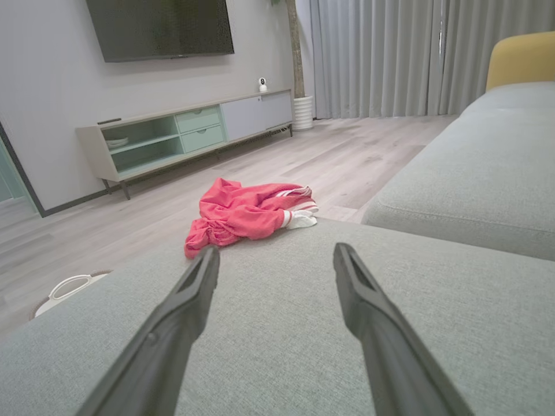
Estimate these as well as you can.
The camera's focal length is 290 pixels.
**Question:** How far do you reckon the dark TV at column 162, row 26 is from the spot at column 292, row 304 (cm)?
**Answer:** Close to 264.5 centimeters.

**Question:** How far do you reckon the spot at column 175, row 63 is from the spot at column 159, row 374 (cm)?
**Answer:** Close to 283.0 centimeters.

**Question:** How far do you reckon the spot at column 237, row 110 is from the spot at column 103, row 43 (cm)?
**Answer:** Close to 109.5 centimeters.

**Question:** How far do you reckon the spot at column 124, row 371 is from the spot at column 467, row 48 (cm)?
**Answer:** Close to 391.1 centimeters.

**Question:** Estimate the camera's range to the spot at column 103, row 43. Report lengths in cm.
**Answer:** It's 196.9 centimeters away.

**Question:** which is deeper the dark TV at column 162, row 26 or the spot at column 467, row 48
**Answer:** The spot at column 467, row 48 is more distant.

